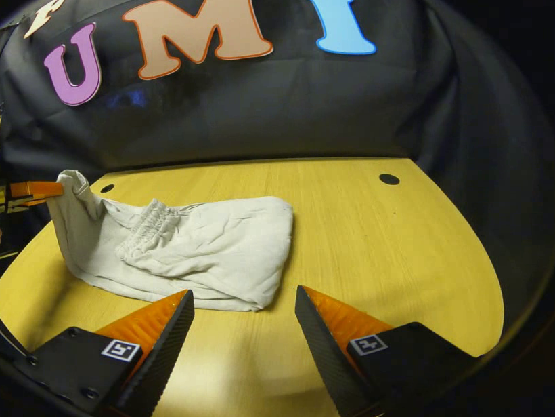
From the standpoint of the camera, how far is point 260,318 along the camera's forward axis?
24.2 centimetres

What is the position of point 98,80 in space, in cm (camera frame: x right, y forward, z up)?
(-47.4, 34.0, 41.0)

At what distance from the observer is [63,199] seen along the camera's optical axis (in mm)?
245

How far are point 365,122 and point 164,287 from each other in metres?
0.636

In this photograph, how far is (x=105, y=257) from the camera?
1.022 feet

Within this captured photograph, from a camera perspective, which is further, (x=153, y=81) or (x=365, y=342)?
(x=153, y=81)

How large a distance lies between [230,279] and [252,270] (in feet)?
0.098

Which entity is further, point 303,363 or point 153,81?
point 153,81

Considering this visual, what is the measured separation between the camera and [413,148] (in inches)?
23.30

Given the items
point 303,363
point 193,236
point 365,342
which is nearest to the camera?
point 365,342

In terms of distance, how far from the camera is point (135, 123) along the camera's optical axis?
1.597 ft

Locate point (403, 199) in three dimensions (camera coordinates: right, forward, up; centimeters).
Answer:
(29.1, 43.7, 2.1)

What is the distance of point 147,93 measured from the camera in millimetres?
437

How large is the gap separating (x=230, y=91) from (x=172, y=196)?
1.136ft

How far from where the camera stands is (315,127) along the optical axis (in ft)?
1.803

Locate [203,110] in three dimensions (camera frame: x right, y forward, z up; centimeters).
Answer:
(-19.1, 50.7, 30.3)

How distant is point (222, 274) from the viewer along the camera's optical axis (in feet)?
0.851

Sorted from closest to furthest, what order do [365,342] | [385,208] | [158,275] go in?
[365,342], [158,275], [385,208]

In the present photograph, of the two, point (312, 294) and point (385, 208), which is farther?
point (385, 208)

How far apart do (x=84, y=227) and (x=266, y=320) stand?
39.9 cm

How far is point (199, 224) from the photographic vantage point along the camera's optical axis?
372mm

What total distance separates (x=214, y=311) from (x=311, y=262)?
6.30 inches

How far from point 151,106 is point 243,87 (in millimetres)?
267
